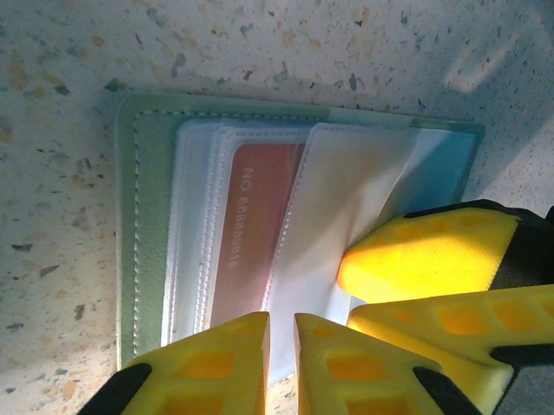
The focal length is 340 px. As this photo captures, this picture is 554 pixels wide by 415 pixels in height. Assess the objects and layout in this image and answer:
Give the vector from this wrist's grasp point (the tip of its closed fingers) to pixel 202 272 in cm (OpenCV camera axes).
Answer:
(-2.2, -1.6, -0.1)

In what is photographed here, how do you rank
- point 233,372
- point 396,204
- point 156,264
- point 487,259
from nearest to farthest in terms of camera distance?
point 233,372, point 156,264, point 487,259, point 396,204

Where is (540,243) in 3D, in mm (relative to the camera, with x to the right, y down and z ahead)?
(93, 13, 117)

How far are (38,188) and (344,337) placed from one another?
70 millimetres

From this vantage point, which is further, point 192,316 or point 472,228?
point 472,228

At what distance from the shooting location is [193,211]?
83 mm

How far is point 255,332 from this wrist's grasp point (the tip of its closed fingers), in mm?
18

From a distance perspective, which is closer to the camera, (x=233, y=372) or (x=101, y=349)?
(x=233, y=372)

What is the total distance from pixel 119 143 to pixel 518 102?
0.198m

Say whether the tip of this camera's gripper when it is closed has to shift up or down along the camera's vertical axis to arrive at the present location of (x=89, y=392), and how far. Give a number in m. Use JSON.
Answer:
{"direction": "down", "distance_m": 0.017}

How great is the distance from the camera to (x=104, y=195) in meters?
0.073

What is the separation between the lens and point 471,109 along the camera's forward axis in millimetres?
151

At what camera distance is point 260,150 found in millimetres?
85

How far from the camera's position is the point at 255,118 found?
86mm

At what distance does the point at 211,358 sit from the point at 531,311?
7.6cm

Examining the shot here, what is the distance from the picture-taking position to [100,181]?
71 mm

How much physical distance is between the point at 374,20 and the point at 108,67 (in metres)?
0.074

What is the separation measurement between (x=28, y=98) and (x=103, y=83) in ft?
0.042

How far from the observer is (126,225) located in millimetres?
79

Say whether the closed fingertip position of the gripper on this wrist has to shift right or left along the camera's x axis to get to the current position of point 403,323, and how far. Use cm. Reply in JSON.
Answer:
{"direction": "right", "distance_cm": 3.1}

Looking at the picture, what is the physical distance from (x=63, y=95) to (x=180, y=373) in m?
0.056

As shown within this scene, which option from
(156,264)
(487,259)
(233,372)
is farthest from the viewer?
(487,259)

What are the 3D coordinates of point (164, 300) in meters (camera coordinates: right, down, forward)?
(-0.031, 0.026, 0.092)

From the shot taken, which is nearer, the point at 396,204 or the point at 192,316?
the point at 192,316

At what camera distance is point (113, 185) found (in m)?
0.073

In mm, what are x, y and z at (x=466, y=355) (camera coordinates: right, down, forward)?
(41, 32, 73)

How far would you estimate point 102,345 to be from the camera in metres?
0.088
